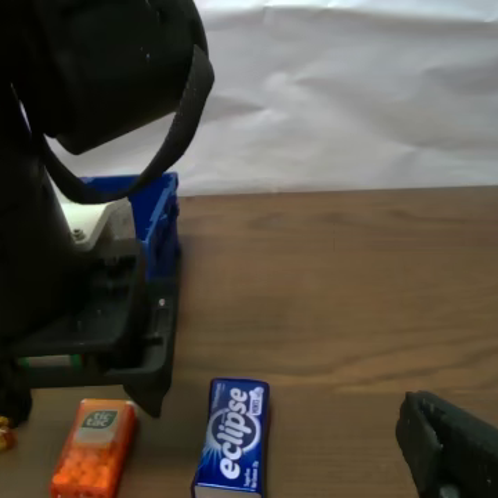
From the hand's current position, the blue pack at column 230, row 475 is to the right.
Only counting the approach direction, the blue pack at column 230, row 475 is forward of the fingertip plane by 8.3 centimetres.
